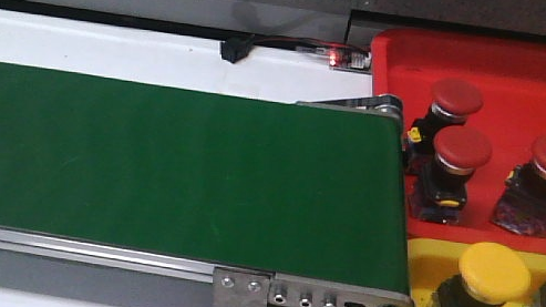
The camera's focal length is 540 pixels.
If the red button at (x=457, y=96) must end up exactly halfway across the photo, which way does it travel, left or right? left
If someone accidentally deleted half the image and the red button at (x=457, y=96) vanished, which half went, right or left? right
